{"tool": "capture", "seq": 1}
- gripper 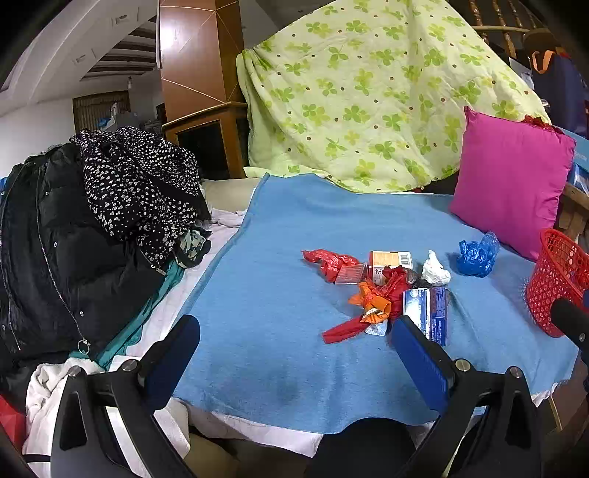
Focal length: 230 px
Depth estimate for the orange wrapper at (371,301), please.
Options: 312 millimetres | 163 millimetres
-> 312 millimetres
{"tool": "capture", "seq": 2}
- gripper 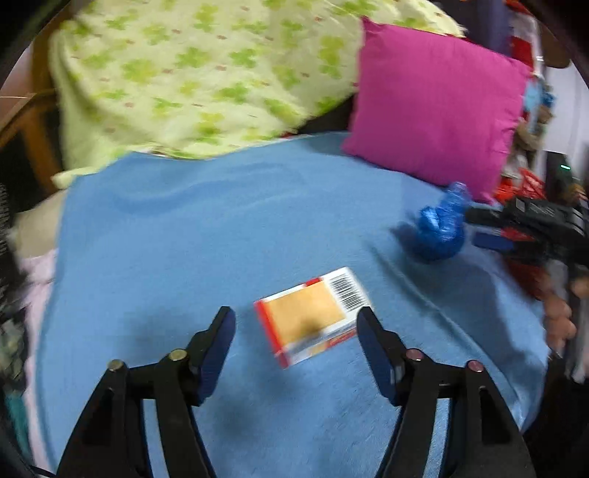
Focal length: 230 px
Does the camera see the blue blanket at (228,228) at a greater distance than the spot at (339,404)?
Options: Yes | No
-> Yes
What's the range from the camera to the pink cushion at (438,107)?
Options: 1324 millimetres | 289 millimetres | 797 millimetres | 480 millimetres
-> 289 millimetres
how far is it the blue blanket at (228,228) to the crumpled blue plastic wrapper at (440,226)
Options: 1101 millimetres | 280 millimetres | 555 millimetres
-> 280 millimetres
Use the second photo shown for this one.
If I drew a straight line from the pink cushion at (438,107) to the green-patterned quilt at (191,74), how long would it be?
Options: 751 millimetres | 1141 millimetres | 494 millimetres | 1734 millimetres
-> 751 millimetres
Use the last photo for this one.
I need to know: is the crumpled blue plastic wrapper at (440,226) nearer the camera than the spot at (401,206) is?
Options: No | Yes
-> Yes
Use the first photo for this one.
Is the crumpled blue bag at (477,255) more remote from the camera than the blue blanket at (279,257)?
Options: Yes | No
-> No
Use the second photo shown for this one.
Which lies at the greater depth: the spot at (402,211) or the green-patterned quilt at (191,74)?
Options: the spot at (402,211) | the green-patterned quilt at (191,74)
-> the green-patterned quilt at (191,74)
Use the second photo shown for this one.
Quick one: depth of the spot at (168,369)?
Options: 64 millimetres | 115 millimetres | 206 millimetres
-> 64 millimetres
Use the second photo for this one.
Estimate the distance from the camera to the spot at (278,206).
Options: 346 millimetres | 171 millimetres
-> 346 millimetres
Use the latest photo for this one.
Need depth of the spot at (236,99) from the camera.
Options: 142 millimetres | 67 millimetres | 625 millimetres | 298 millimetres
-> 625 millimetres
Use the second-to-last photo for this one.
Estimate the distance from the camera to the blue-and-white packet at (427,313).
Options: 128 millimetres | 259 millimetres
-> 259 millimetres
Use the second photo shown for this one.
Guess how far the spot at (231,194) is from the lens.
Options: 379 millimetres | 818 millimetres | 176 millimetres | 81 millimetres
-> 379 millimetres
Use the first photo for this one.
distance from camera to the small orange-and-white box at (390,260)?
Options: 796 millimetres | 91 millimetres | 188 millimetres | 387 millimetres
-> 387 millimetres
